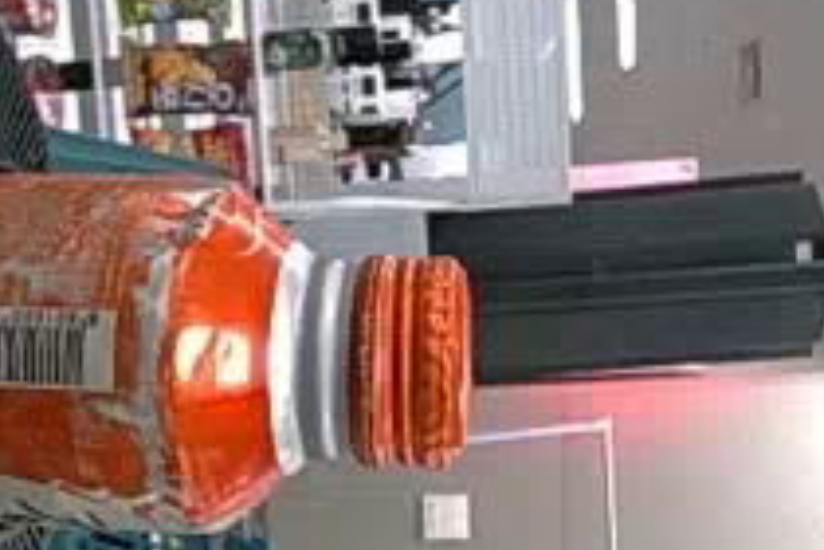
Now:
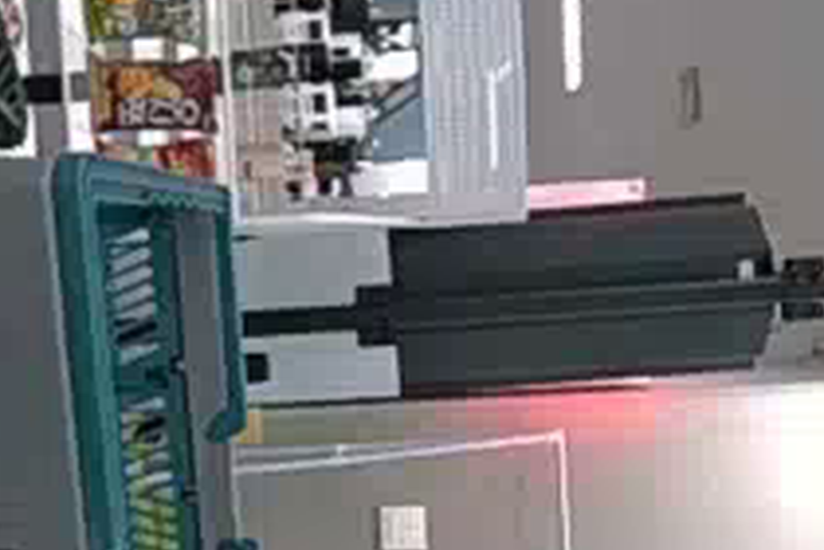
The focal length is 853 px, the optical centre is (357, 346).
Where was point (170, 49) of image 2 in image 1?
[208, 32]
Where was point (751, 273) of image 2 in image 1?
[809, 255]
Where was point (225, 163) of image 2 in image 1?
[257, 147]
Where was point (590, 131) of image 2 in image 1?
[642, 111]
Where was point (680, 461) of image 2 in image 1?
[735, 452]
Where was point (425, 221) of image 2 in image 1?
[465, 205]
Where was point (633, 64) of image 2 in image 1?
[690, 40]
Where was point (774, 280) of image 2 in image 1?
out of view
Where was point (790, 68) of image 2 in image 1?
out of view
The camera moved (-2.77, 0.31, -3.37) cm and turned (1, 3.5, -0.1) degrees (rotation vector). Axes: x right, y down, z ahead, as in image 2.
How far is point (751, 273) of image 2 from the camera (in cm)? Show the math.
Match in image 1: (809, 255)
Lens distortion: small
With the camera's turn undone = (809, 255) rotated by (-1, -3.5, 0.1) degrees = (744, 273)
Shift in x = 744 − 751 = -7 px, too small to triangulate
Estimated depth ≈ 154.1 cm
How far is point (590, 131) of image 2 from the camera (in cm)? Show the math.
Match in image 1: (642, 111)
Lens distortion: small
With the camera's turn undone = (642, 111) rotated by (-1, -3.5, 0.1) degrees = (584, 131)
Shift in x = 584 − 590 = -6 px, too small to triangulate
Estimated depth ≈ 517.9 cm
